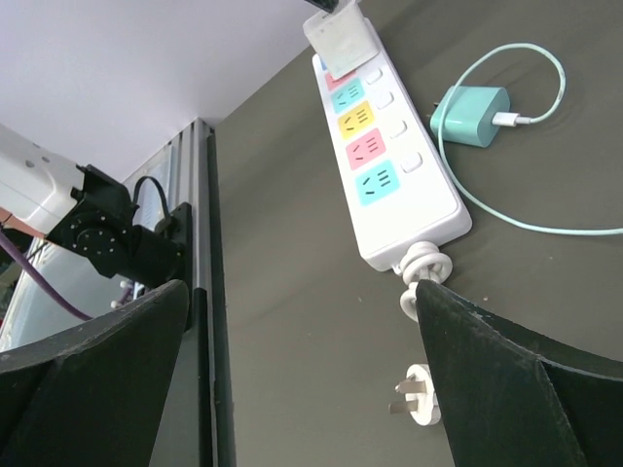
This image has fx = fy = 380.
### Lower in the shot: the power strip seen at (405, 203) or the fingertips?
the fingertips

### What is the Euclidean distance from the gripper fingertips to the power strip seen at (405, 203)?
6.0 inches

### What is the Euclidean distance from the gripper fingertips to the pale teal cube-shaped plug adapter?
8.6 inches

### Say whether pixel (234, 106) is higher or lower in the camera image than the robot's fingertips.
higher

